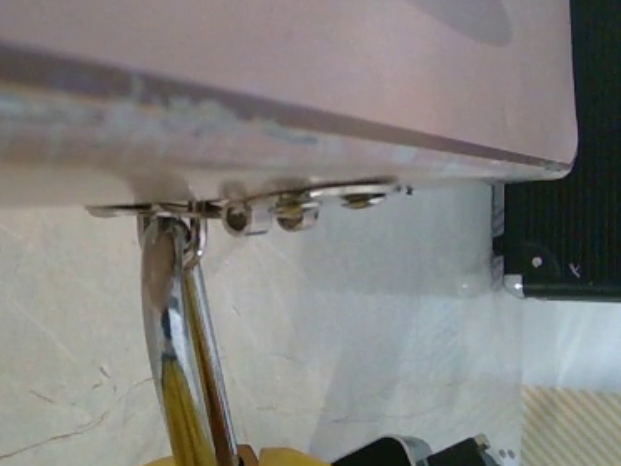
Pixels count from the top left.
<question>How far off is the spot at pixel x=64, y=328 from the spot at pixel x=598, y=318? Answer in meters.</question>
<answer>around 0.598m</answer>
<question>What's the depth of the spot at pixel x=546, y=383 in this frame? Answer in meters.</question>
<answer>around 0.646m</answer>
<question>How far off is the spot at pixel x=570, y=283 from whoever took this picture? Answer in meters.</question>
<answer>around 0.461m</answer>
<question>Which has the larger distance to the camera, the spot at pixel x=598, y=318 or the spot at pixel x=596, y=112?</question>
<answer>the spot at pixel x=598, y=318</answer>
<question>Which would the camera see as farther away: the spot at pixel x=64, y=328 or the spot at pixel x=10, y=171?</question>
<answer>the spot at pixel x=64, y=328</answer>
